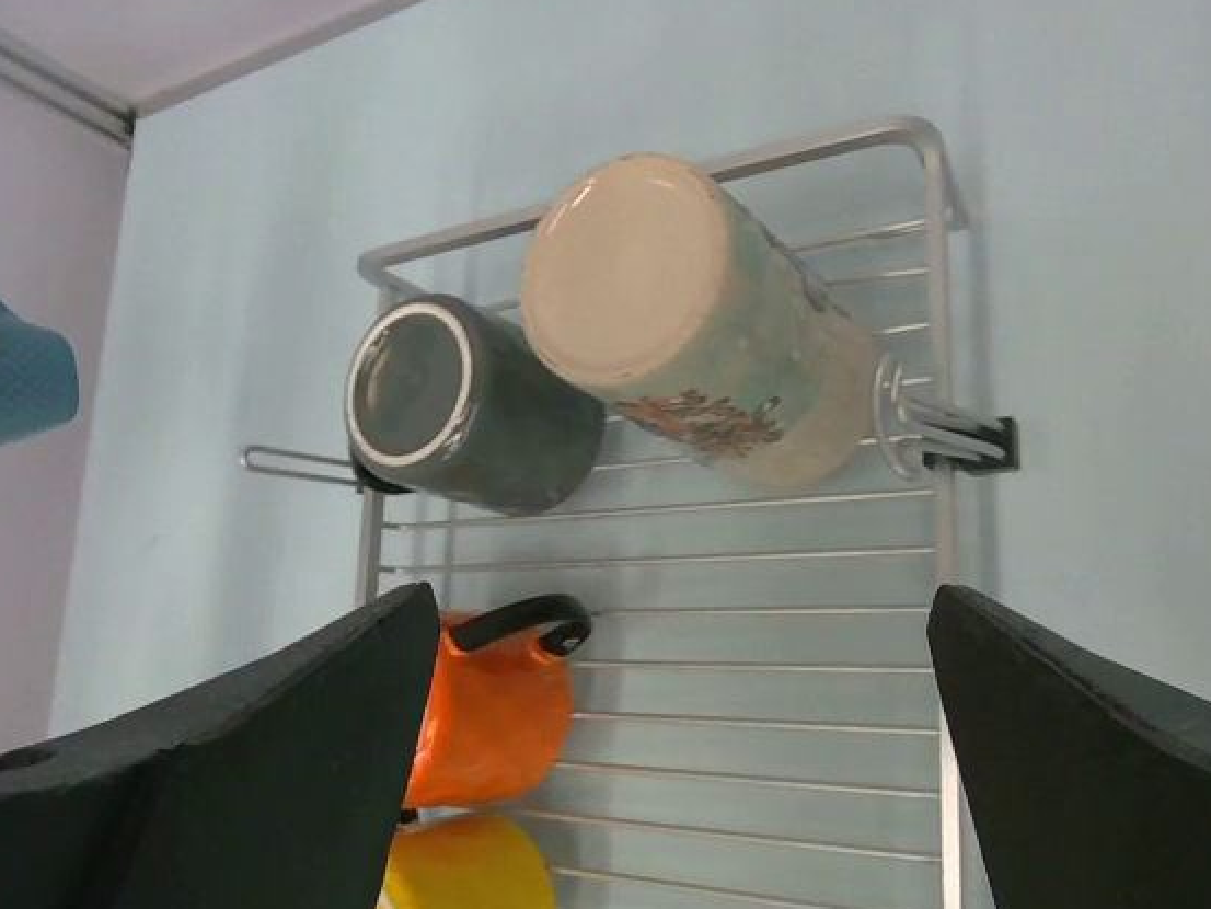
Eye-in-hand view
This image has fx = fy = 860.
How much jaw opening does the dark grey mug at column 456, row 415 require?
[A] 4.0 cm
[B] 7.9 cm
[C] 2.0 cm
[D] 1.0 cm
[B]
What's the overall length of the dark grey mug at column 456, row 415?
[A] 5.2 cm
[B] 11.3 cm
[B]
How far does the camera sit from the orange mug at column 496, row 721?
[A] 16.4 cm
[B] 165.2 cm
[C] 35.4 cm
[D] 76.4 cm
[C]
